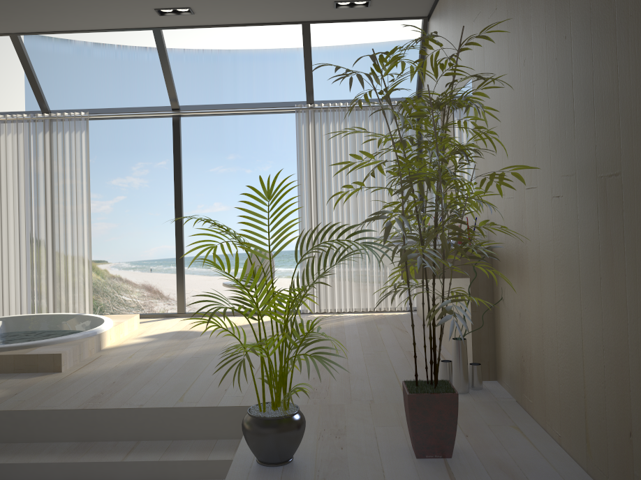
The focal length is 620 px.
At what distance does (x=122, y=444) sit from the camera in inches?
128

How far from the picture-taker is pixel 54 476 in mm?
3042

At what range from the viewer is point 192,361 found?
4353 mm

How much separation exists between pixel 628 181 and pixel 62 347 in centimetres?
377

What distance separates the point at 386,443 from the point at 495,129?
1.79m

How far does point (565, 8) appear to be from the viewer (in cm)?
234

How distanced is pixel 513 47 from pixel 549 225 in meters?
0.97

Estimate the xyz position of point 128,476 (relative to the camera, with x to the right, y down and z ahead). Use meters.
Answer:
(-0.92, 1.14, 3.03)

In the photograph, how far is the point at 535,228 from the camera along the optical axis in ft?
9.29

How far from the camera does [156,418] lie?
130 inches

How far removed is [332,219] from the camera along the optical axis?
6098mm

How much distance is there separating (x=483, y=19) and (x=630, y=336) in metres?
2.27

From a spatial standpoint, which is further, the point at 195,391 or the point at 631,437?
the point at 195,391

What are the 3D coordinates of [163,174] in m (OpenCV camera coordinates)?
(-4.10, -1.73, 16.03)

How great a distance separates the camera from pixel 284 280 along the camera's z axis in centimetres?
1659

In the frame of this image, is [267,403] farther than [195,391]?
No

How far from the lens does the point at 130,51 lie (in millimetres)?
15655

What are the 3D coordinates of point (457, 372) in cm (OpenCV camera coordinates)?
(74, 71, 340)

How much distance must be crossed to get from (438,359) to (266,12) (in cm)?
376

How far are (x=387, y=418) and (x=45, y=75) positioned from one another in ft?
47.0

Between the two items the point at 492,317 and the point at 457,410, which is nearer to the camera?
the point at 457,410

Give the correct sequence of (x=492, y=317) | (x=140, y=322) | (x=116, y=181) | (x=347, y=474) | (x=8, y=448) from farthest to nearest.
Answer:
(x=116, y=181)
(x=140, y=322)
(x=492, y=317)
(x=8, y=448)
(x=347, y=474)

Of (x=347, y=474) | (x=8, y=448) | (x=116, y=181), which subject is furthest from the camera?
(x=116, y=181)
